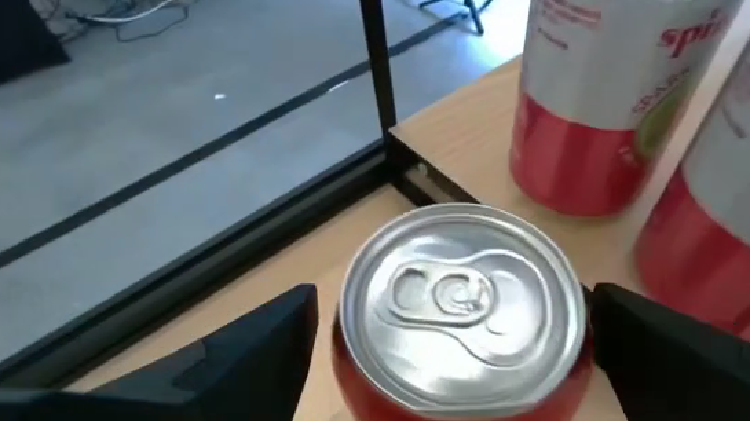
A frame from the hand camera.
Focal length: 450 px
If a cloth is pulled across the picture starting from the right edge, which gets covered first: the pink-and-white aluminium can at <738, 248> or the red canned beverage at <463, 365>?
the pink-and-white aluminium can
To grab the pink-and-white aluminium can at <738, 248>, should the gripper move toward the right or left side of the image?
right
